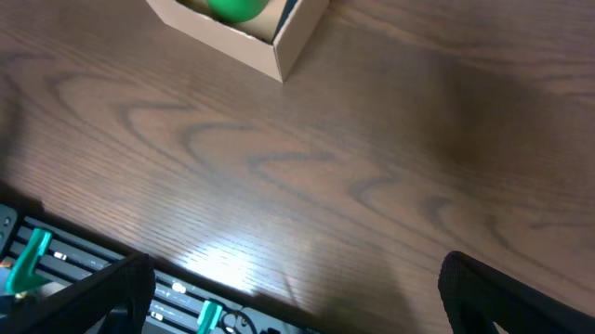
[request] left shift needed to align gripper with the box at (271, 57)?
[reply] Yes
[request] How far in front of the tool tip does the box at (271, 57) sit along the approach axis, ignoring sideways offset, in cm? Roughly is fine. Don't use digits.
[reply] Twenty-nine centimetres
